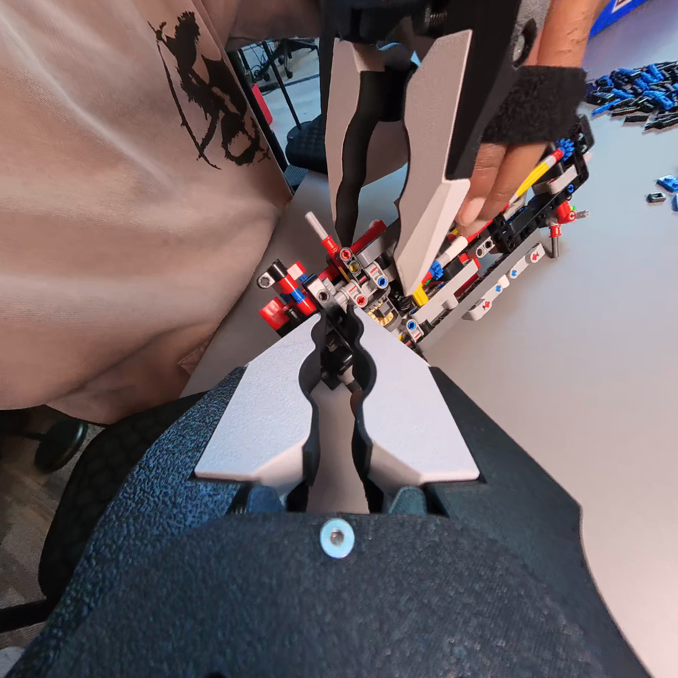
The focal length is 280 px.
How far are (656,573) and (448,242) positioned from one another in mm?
179

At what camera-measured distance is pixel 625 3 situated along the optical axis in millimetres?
337

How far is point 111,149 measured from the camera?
0.698 feet

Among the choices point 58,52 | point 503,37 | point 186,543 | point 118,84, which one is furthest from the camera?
point 118,84

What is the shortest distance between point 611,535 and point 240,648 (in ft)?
0.583

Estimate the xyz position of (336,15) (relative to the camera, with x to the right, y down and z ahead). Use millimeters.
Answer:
(-1, -143, 125)

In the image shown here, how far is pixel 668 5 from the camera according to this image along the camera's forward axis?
335mm

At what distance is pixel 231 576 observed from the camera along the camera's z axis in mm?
45

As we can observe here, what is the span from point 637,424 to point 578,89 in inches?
6.38

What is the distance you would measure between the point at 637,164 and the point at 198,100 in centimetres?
39.4

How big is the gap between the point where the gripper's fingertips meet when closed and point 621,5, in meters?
0.537

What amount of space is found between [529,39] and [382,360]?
106 millimetres

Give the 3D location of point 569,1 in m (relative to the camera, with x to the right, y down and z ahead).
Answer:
(0.080, -0.117, 0.098)

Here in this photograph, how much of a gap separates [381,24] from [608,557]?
0.251 meters

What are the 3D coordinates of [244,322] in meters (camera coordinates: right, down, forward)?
(-0.096, -0.017, 0.288)

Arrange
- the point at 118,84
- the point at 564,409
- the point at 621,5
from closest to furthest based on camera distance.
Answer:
the point at 564,409, the point at 118,84, the point at 621,5

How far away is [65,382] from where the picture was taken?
224 mm

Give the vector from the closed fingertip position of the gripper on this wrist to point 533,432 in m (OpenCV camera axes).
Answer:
(0.112, 0.068, 0.012)

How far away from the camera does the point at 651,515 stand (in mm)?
133

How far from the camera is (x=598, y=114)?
0.280m

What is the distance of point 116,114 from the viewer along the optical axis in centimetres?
22.0

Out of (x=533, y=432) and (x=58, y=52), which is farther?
(x=58, y=52)

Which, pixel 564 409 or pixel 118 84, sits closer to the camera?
pixel 564 409

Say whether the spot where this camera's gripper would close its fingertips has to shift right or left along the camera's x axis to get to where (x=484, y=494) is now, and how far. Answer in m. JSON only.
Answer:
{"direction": "right", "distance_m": 0.031}

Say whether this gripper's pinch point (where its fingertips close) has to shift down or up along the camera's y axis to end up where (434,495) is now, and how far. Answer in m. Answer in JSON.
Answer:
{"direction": "down", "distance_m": 0.048}

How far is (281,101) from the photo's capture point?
2.605m

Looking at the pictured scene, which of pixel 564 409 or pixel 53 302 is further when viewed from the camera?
pixel 53 302
